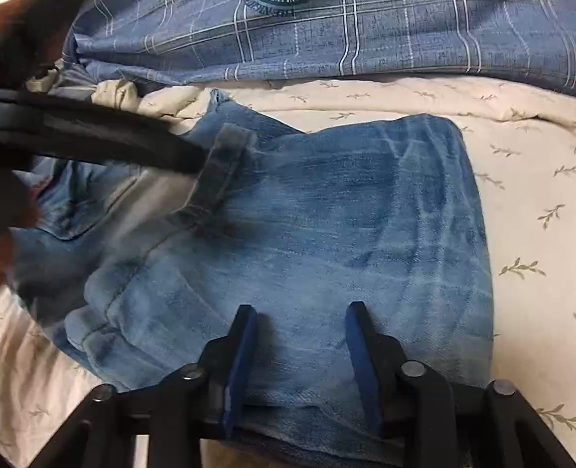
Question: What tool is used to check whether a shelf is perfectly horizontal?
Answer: A spirit level.

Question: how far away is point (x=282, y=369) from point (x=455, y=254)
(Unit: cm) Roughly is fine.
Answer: Going straight from point (x=455, y=254) to point (x=282, y=369) covers 8 cm.

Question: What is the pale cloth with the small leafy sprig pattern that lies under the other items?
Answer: It looks like a cream bed sheet or blanket with a leaf print.

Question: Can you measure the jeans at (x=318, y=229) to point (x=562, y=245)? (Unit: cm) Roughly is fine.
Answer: The vector from the jeans at (x=318, y=229) to point (x=562, y=245) has a length of 14 cm.

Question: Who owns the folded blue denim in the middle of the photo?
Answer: Can't tell from the photo.

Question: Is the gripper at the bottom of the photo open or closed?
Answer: Open.

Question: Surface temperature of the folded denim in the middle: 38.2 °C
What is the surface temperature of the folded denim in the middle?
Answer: 38.2 °C

